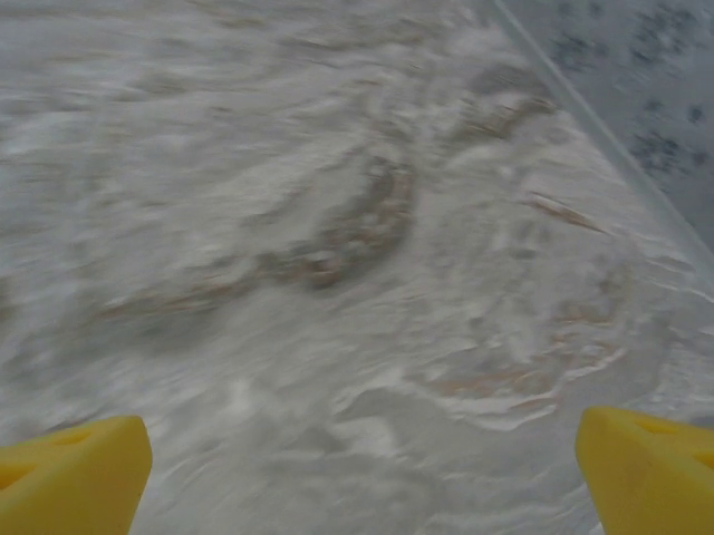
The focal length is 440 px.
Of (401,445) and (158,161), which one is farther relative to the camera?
(158,161)

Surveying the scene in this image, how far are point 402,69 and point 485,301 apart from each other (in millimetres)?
188

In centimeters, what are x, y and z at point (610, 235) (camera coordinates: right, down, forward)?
(16.2, -2.1, 27.7)

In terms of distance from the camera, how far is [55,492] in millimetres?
67

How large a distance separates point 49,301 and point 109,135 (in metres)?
0.120

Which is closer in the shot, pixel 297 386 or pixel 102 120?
pixel 297 386

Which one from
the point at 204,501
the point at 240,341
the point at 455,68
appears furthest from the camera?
the point at 455,68

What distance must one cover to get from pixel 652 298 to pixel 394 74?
0.760 ft

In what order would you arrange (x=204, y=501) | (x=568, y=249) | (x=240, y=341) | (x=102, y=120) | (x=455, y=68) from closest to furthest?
(x=204, y=501), (x=240, y=341), (x=568, y=249), (x=102, y=120), (x=455, y=68)

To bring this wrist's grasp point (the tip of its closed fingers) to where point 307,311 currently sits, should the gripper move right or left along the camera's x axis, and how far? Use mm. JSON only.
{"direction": "left", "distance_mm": 30}

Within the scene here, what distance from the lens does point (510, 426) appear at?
9.04 inches

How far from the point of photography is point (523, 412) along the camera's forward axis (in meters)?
0.233

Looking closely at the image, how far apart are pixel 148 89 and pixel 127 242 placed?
12.4cm

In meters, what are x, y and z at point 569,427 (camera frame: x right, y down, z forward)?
(0.112, 0.085, 0.230)

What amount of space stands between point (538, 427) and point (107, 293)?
0.252 m

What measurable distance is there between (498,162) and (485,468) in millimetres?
193

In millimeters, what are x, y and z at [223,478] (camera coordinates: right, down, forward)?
(-67, 105, 215)

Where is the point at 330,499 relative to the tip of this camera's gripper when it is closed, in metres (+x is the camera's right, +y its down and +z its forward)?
(-0.015, 0.079, 0.120)

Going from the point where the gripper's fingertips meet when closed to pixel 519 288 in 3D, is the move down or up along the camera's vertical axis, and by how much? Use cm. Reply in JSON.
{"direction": "up", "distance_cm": 2.3}

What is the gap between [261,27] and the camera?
340mm

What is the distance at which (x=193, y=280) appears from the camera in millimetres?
256

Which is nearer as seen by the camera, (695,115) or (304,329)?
(304,329)

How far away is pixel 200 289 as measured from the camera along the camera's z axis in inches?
9.99

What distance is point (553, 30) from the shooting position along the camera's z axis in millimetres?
385

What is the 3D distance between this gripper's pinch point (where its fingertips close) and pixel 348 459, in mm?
142

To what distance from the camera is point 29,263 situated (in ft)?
0.841

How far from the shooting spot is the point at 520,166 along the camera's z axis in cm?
29.6
